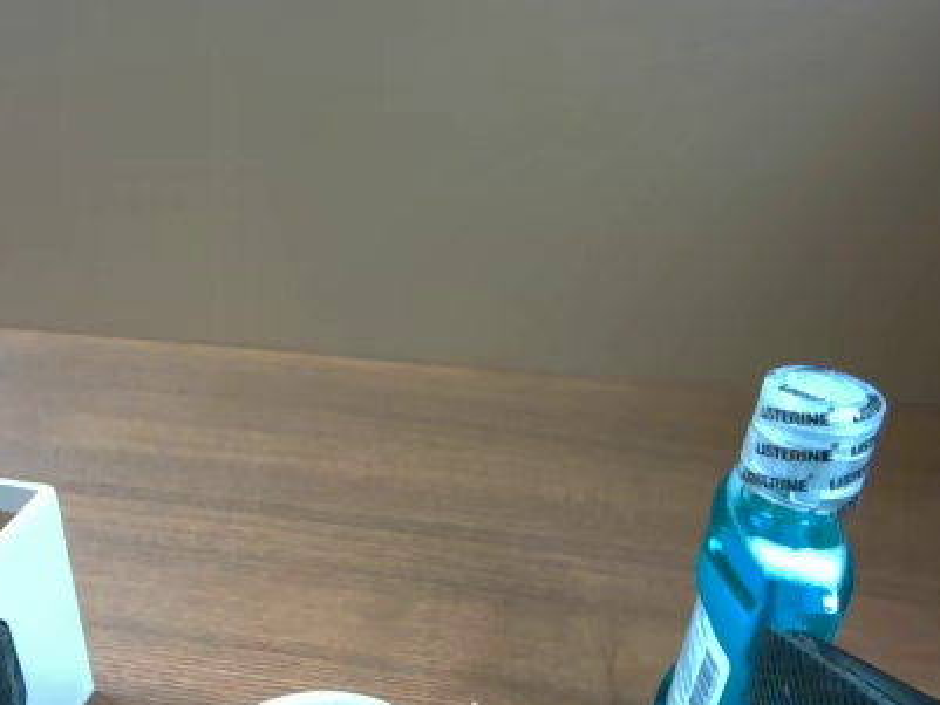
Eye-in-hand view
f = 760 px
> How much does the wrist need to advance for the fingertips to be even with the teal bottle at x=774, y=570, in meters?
0.089
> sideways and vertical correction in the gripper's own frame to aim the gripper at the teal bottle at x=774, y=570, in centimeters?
right by 9.7 and down by 5.7
